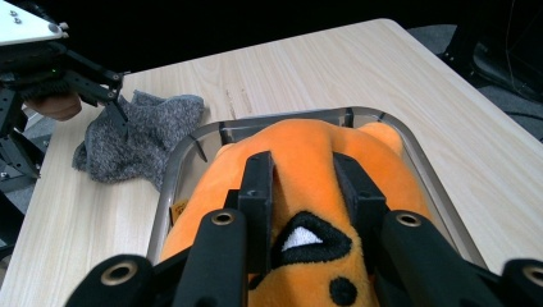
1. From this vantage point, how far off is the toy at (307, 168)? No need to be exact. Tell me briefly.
It's about 91 millimetres away.
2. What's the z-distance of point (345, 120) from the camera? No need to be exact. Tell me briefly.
Close to 206 millimetres.
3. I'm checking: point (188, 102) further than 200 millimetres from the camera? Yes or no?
yes
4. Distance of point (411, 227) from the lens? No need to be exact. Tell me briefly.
It's 66 millimetres away.
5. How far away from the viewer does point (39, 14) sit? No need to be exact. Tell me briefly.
The depth is 238 millimetres.
